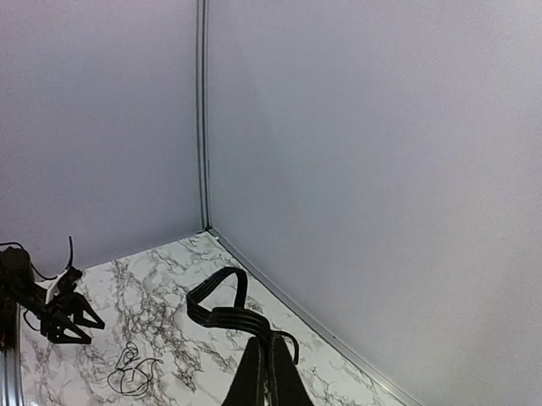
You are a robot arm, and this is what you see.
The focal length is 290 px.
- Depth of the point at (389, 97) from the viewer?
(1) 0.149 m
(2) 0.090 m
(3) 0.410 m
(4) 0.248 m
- (3)
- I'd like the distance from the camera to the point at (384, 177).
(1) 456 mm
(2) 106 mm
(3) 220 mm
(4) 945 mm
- (1)
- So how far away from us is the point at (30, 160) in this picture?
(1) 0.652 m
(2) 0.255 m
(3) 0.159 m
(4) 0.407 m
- (1)
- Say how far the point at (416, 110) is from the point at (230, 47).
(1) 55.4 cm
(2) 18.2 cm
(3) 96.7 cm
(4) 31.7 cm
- (1)
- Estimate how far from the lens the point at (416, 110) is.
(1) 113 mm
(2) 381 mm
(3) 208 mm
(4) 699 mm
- (2)
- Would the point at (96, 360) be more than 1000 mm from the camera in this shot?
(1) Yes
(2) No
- (2)
